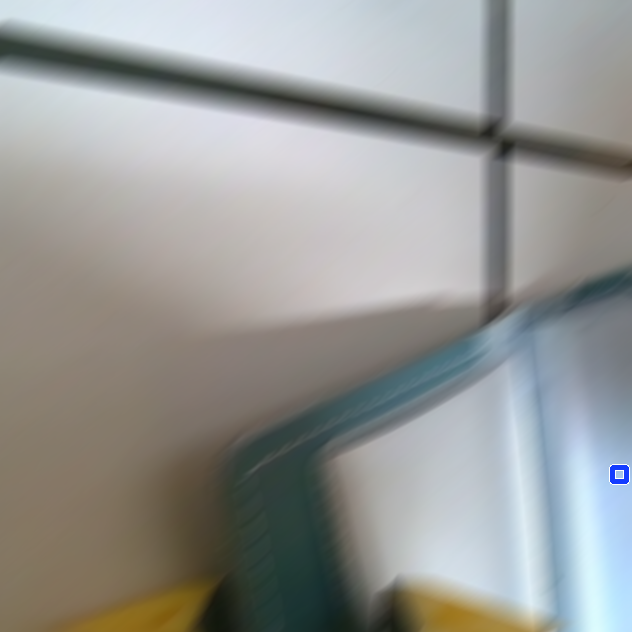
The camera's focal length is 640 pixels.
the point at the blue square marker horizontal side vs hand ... right
